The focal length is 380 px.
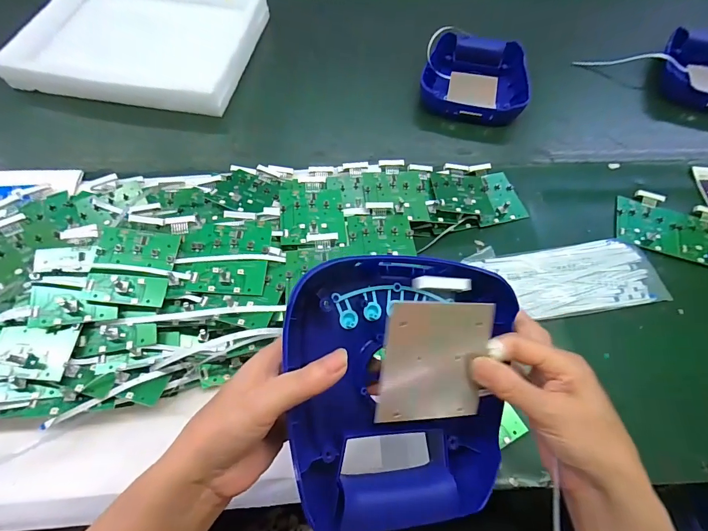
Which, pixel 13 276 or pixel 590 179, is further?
pixel 590 179

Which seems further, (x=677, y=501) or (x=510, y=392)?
(x=677, y=501)

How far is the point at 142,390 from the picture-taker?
36.4 centimetres

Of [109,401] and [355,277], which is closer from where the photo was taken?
[355,277]

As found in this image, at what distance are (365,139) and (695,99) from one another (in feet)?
1.968

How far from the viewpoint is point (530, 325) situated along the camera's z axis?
0.295 m

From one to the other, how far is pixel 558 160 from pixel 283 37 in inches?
23.29

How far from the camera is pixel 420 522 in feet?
0.823

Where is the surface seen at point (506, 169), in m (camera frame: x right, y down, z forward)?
(0.224, -0.141, 0.559)

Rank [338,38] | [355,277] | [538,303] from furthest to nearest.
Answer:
[338,38] > [538,303] > [355,277]

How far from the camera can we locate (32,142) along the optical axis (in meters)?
0.598

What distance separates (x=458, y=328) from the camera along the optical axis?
0.820 ft

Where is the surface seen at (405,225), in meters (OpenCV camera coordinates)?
(0.063, -0.049, 0.460)

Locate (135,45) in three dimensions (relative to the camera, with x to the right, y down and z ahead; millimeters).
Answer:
(-375, -380, 655)

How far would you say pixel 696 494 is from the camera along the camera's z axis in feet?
3.039

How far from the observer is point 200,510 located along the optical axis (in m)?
0.224

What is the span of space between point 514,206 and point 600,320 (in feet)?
0.584

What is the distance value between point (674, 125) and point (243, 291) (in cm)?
78.7

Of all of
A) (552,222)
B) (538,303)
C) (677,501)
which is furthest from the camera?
(677,501)

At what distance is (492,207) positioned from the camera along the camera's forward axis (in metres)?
0.511

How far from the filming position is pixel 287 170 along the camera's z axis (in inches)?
20.56

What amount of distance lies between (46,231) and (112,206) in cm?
7.1

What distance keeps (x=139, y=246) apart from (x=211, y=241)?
0.070 metres
